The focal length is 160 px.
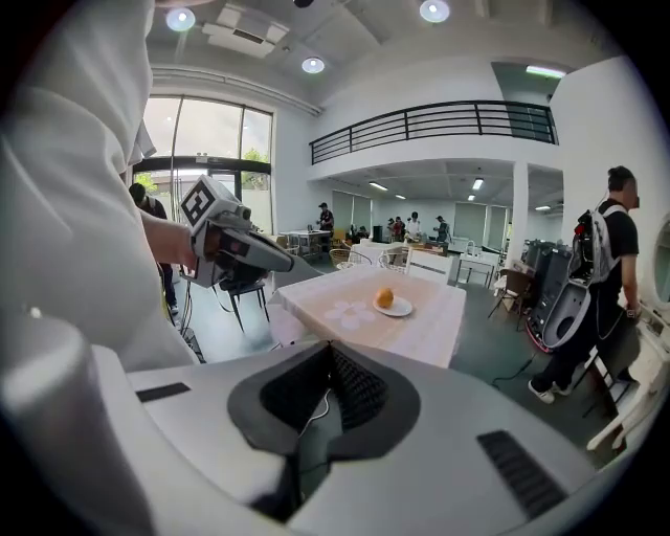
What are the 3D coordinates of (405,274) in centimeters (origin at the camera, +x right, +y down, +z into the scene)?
(45.0, 6.2, 94.8)

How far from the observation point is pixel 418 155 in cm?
272.3

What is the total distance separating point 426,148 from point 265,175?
433.8cm

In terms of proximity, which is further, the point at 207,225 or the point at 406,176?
the point at 406,176

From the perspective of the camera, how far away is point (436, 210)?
541.4 centimetres

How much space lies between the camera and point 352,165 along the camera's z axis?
151.09 inches

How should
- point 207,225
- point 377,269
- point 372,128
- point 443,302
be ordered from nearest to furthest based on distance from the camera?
point 207,225 → point 443,302 → point 377,269 → point 372,128

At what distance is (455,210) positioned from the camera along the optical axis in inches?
200.35

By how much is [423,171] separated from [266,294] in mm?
4714

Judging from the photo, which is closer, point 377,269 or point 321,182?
point 377,269

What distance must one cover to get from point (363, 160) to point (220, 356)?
182.39 inches

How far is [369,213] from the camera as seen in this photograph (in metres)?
6.408

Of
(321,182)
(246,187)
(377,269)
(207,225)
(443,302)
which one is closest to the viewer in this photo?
(207,225)

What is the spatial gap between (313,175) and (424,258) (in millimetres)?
4877

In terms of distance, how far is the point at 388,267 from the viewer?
1972 millimetres

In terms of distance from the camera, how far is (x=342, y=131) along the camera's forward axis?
382.2cm

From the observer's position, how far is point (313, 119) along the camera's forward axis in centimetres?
442.4

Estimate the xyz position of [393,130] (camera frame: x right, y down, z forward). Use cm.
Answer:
(141.5, -323.9, 300.2)

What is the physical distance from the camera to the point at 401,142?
2880mm

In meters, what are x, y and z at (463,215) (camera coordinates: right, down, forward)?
(4.935, -1.907, 4.937)

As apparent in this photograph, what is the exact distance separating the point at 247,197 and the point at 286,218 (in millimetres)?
1303

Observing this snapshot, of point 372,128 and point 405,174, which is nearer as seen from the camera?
point 372,128

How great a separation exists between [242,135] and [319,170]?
252.6 cm
